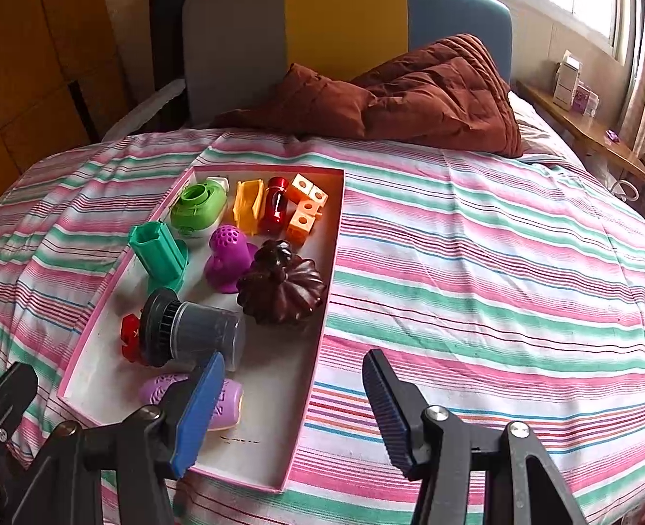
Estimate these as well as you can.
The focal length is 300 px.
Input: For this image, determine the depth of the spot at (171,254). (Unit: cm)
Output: 23.2 cm
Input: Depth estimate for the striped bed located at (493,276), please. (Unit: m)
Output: 0.270 m
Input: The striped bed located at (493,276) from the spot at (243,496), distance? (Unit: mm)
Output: 292 mm
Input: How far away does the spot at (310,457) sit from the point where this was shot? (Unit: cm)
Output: 16.2 cm
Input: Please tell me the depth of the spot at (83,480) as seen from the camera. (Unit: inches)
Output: 1.5 in
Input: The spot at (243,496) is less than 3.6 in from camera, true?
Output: no
